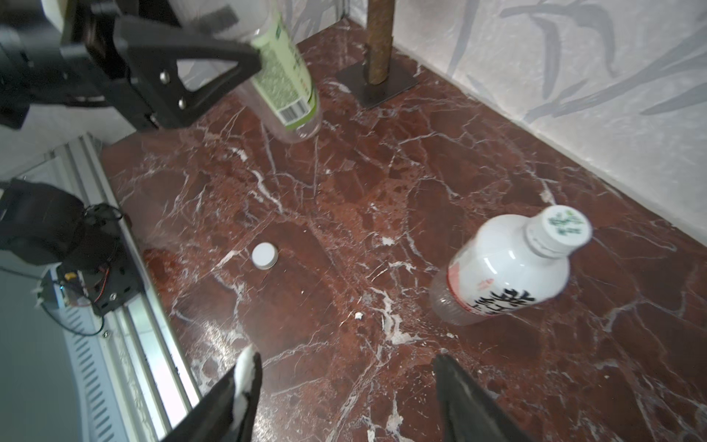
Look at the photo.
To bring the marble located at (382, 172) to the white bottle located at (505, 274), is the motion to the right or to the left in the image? right
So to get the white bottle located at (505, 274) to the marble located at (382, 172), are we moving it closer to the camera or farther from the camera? farther
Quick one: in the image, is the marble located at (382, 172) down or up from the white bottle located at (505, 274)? up
